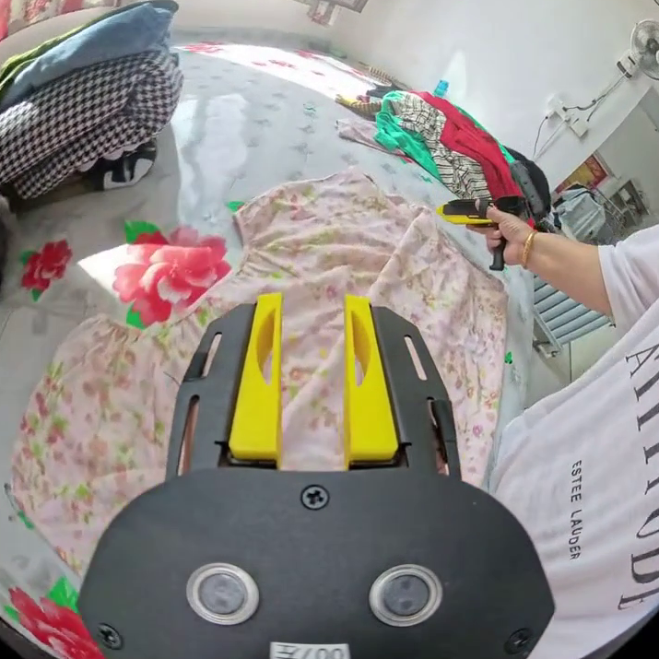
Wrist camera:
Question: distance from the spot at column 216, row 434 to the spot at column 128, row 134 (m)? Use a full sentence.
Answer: The spot at column 128, row 134 lies at a distance from the spot at column 216, row 434 of about 0.372 metres.

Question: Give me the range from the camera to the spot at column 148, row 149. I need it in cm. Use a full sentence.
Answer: The spot at column 148, row 149 sits 26.0 centimetres from the camera.

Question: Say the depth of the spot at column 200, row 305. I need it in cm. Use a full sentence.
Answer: In this image, the depth of the spot at column 200, row 305 is roughly 25.8 centimetres.

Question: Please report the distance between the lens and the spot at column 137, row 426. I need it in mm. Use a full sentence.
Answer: The distance from the camera to the spot at column 137, row 426 is 196 millimetres.

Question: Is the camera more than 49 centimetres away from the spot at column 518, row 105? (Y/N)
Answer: Y

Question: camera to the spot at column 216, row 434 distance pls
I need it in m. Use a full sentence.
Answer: The spot at column 216, row 434 appears at a camera distance of 0.065 metres.

